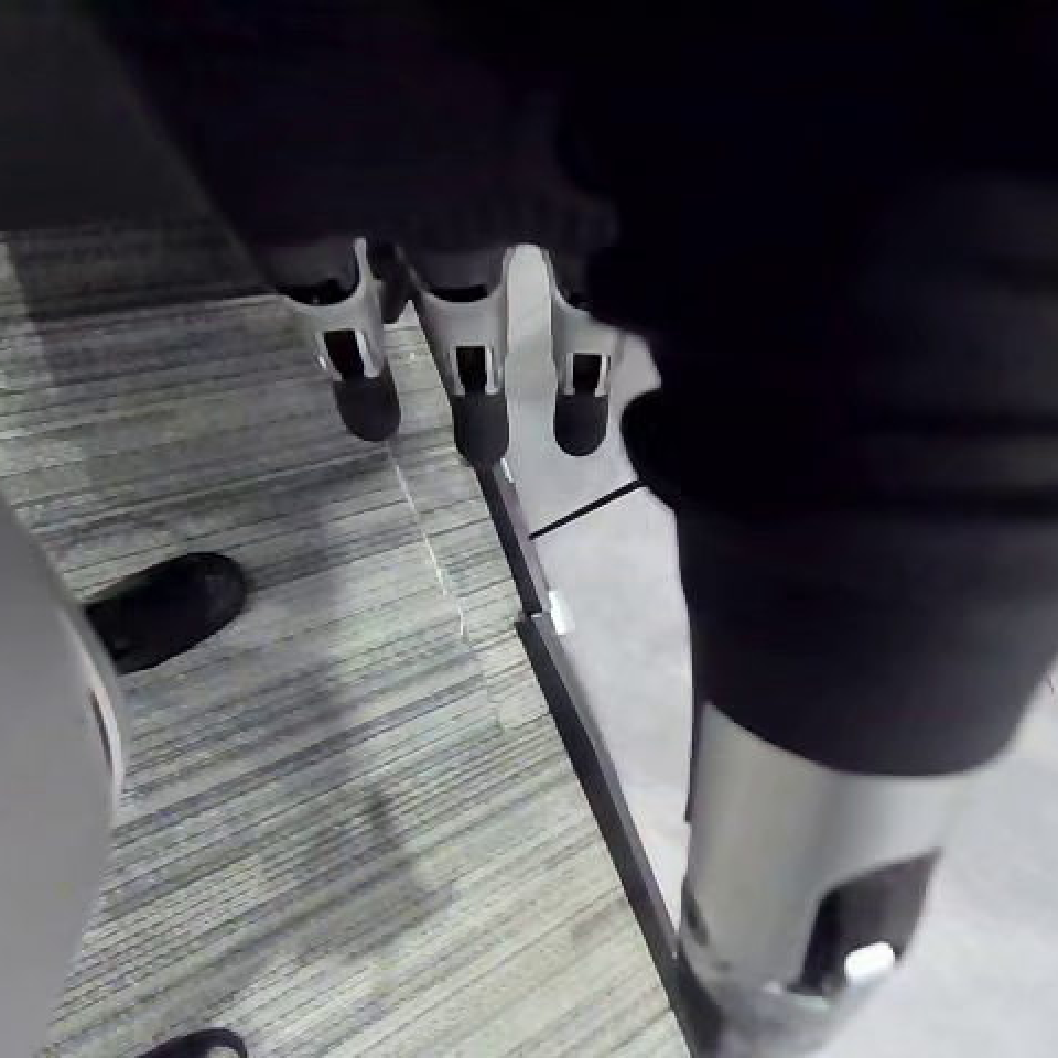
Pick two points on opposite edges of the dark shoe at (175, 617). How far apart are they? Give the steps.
True span ≈ 7.1 cm
Endpoints: (150, 566), (191, 647)
Span in pixels = √((191 − 150)² + (647 − 566)²) = 91 px
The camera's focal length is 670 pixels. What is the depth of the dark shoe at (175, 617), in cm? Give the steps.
Distance = focal length × true span ÷ span in pixels = 670 × 7.1 ÷ 91 = 52.3 cm
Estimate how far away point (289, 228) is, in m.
0.088
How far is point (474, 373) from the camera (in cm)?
16.2
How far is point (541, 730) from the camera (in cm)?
67.3
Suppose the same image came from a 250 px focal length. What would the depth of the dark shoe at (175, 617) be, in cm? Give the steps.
Distance = focal length × true span ÷ span in pixels = 250 × 7.1 ÷ 91 = 19.5 cm
